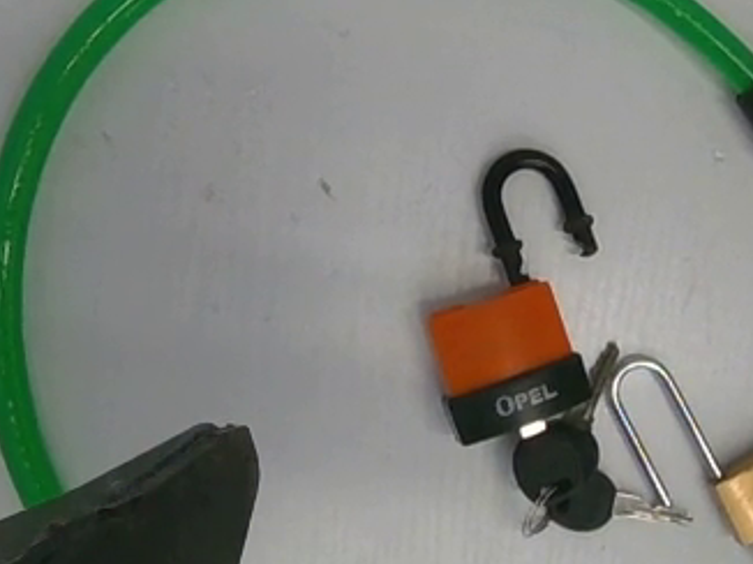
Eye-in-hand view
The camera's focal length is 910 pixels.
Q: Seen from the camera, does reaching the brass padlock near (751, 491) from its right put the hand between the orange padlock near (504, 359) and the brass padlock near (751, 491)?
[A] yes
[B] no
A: B
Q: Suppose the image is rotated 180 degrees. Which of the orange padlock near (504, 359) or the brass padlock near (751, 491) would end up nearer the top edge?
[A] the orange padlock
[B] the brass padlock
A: B
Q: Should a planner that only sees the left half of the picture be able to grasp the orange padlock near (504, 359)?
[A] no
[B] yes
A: A
